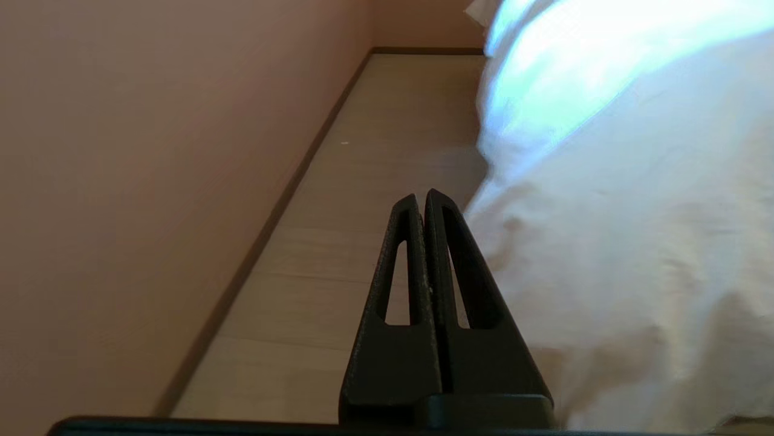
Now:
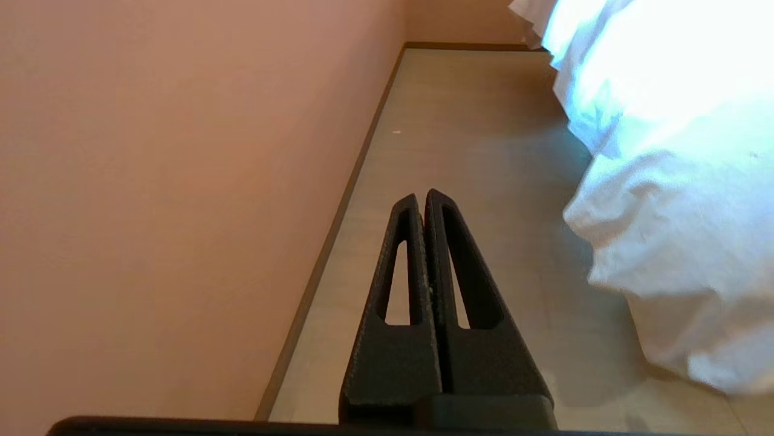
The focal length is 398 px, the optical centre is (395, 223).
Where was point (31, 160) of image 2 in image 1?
out of view
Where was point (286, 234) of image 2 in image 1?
[170, 268]
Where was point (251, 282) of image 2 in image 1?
[106, 327]
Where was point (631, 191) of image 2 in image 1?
[504, 226]
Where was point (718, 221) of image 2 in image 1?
[572, 267]
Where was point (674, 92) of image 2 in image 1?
[547, 115]
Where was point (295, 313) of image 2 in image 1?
[191, 348]
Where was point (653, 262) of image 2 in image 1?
[519, 307]
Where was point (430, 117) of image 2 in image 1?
[381, 127]
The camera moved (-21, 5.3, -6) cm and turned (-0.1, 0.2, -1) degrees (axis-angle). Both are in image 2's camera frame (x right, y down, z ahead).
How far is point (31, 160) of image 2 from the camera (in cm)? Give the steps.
Same point in image 1: out of view, so can't triangulate
Depth ≈ 28.5 cm
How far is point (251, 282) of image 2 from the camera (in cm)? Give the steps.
Same point in image 1: (106, 327)
Lens distortion: too large to triangulate
Depth ≈ 65.3 cm
